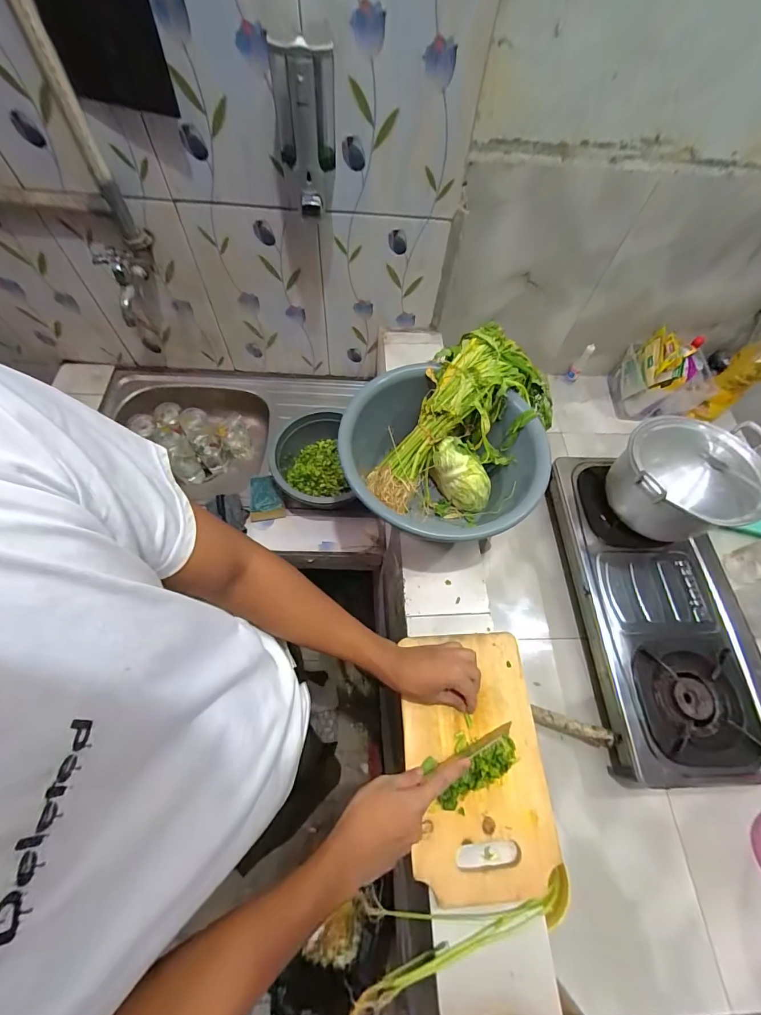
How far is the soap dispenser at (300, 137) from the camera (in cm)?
54.3
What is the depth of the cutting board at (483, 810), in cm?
50.3
